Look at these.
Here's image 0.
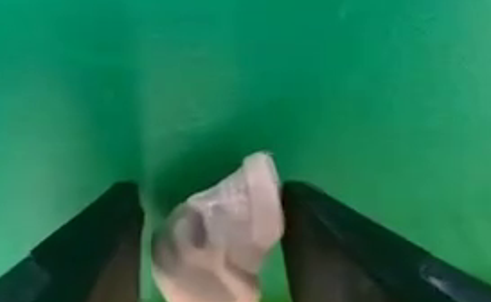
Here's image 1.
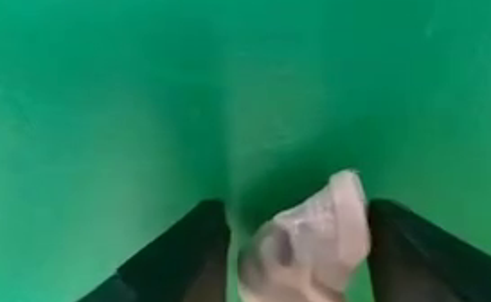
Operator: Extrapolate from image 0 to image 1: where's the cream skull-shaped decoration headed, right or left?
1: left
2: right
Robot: 2: right
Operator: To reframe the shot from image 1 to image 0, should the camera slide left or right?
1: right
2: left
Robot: 1: right
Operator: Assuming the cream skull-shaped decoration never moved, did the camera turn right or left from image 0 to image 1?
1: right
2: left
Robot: 2: left
